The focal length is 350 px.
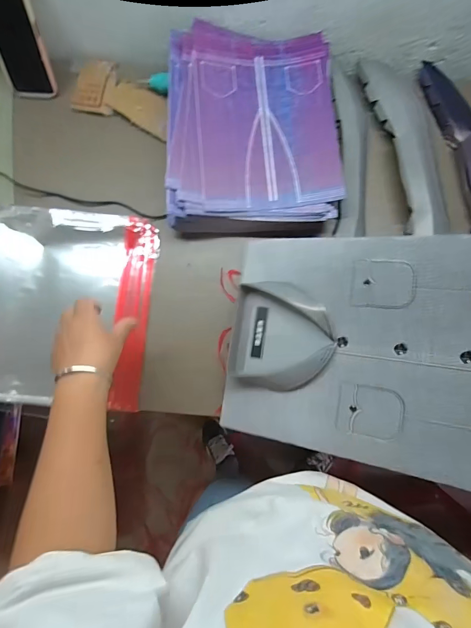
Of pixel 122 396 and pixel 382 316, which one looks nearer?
pixel 382 316

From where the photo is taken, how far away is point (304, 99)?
1.782ft

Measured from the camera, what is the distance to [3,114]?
1.969ft

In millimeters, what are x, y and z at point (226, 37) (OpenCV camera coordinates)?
(-15, -438, 550)

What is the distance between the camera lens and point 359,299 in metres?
0.462

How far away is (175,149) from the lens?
0.511m

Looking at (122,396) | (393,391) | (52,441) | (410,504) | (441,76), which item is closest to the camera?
(52,441)

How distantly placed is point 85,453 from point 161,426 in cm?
93.0

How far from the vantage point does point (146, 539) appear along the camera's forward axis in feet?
3.792

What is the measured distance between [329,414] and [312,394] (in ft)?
0.108

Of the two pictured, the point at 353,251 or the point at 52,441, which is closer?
the point at 52,441

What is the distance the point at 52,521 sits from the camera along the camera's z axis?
0.985 feet

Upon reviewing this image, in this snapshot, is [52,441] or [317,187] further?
[317,187]

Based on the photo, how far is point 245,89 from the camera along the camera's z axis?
54.6 centimetres

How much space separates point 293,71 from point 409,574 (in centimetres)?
64.5

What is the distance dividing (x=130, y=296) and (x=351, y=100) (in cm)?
48.6

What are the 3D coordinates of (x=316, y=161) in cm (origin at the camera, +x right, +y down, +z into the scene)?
(12.3, -23.1, 52.7)

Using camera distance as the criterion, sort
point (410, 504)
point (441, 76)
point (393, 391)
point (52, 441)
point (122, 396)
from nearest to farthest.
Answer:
point (52, 441) < point (393, 391) < point (122, 396) < point (441, 76) < point (410, 504)

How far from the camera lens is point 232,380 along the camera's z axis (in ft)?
1.666

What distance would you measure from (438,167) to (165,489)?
1215 millimetres

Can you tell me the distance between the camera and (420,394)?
415mm

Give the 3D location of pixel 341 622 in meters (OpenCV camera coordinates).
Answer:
(0.059, 0.171, 0.193)

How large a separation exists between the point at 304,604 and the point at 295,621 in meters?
0.014
